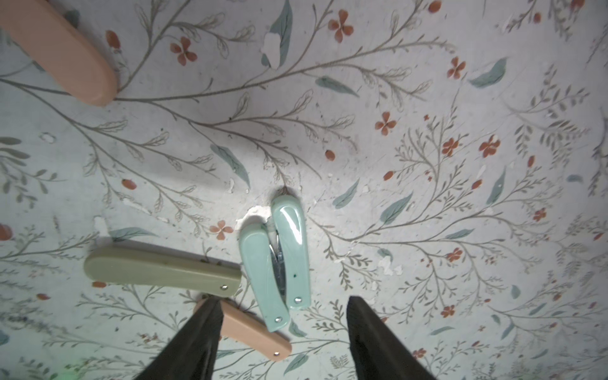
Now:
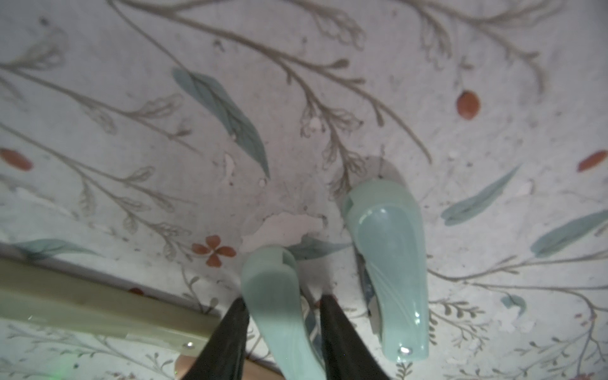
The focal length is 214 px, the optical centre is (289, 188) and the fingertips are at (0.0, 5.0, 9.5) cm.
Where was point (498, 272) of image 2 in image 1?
[370, 234]
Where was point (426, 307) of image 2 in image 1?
[336, 261]
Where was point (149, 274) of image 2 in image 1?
[183, 247]
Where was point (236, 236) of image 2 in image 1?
[233, 220]
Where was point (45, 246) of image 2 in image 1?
[127, 232]
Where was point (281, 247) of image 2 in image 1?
[256, 225]
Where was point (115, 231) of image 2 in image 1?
[169, 221]
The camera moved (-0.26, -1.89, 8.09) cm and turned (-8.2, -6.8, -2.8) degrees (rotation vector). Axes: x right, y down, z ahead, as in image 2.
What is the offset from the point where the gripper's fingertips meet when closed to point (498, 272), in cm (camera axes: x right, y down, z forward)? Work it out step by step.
In image 1: (370, 234)
Lens distortion: small
With the camera's turn undone = (370, 234) rotated by (8.2, 6.8, 2.8) degrees = (397, 209)
Shift in x = 397 - 498 = -101 px
Pixels from centre = 397 - 289 = 108 px
Depth = (focal length * move right - pixels from centre * move ahead) / shift = (214 * (-0.26) - 108 * 8.09) / (-101) = (-55.64 - 873.72) / (-101) = -929.36 / (-101) = 9.2 cm
Right of the camera: about 9.1 cm
Down from the camera: about 3.4 cm
From the fingertips = (right, down, depth) - fingertips = (9.1, 3.4, 9.2) - (0.0, 5.0, 9.5) = (9.1, -1.6, -0.3) cm
Between the fingers? no
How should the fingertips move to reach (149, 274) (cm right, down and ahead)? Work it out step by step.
In image 1: (183, 247)
Lens distortion: small
With the camera's turn undone = (183, 247) rotated by (8.2, 6.8, 2.8) degrees = (213, 209)
Shift in y = 209 - 274 = -65 px
Pixels from centre = 209 - 188 = 21 px
Depth = (focal length * move down - pixels from centre * move ahead) / shift = (214 * (-1.89) - 21 * 8.09) / (-65) = (-404.46 - 169.89) / (-65) = -574.35 / (-65) = 8.8 cm
Right of the camera: about -5.8 cm
Down from the camera: about 3.3 cm
From the fingertips = (right, down, depth) - fingertips = (-5.8, 3.3, 8.8) - (0.0, 5.0, 9.5) = (-5.8, -1.7, -0.7) cm
Between the fingers? no
